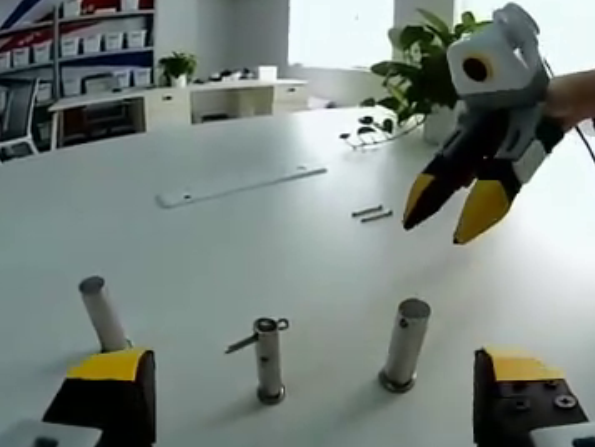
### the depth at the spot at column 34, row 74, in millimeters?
Approximately 3622mm.

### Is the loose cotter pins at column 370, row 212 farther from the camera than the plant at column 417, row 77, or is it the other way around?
The more distant is the plant.

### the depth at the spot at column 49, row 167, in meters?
It's 0.656m away.

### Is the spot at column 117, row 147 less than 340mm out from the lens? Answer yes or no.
no

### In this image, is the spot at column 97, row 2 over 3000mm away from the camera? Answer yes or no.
yes

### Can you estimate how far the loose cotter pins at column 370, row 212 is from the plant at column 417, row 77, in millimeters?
The distance is about 478mm.

